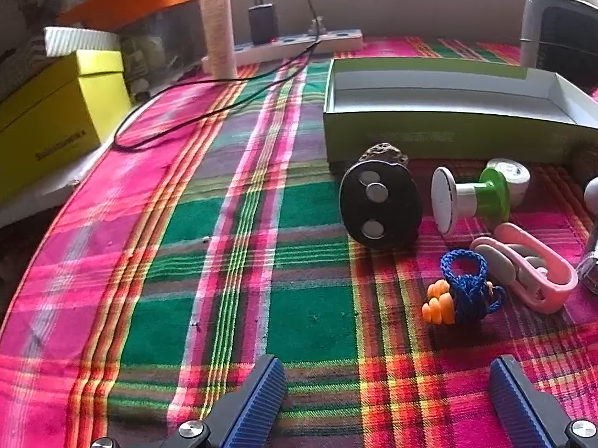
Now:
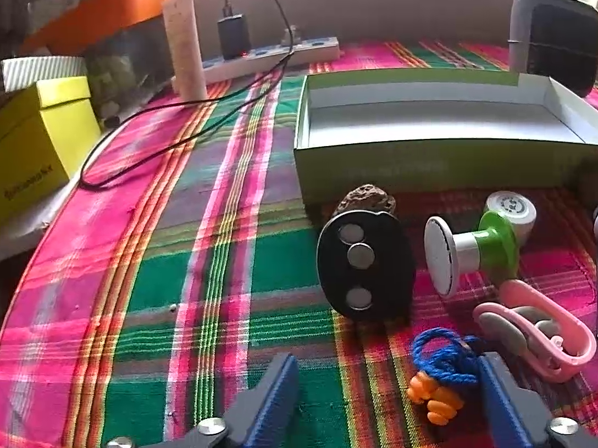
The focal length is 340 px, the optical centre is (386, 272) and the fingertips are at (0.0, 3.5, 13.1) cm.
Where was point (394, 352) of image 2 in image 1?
[400, 276]
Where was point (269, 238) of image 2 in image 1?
[296, 187]
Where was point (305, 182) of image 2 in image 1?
[331, 140]
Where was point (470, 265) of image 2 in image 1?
[469, 209]
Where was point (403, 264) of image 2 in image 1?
[412, 204]
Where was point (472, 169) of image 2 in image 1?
[477, 142]
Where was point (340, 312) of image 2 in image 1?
[356, 240]
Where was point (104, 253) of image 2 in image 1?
[139, 200]
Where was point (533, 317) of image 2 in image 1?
[523, 253]
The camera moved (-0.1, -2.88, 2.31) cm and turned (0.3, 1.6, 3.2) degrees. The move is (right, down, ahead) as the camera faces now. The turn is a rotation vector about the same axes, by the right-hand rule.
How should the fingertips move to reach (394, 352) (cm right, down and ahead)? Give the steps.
Same point in image 1: (400, 276)
Lens distortion: small
With the camera's turn undone = (400, 276) rotated by (-0.3, -1.6, -3.2) degrees = (391, 277)
Shift in y = 277 − 352 = -75 px
Pixels from centre = 277 − 272 = 5 px
Depth = (focal length × move down − pixels from centre × move ahead) / shift = (340 × (-2.88) − 5 × 2.31) / (-75) = (-979.2 − 11.55) / (-75) = -990.75 / (-75) = 13.2 cm
Right of the camera = (x − centre x) × depth / focal length = (394 − 386) × 13.2 / 340 = 0.3 cm
Down from the camera = (y − centre y) × depth / focal length = (352 − 272) × 13.2 / 340 = 3.1 cm
Offset = (right, down, depth) − fingertips = (0.3, 3.1, 13.2) − (0.0, 3.5, 13.1) = (0.3, -0.4, 0.1) cm
Between the fingers? yes
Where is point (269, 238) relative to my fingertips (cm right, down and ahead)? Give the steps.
Same point in image 1: (296, 187)
Lens distortion: too large to triangulate
Depth by eye ≈ 17.0 cm
Right of the camera ≈ -6.1 cm
Down from the camera ≈ -1.8 cm
Offset = (right, down, depth) − fingertips = (-6.1, -1.8, 17.0) − (0.0, 3.5, 13.1) = (-6.1, -5.3, 3.9) cm
Between the fingers? no
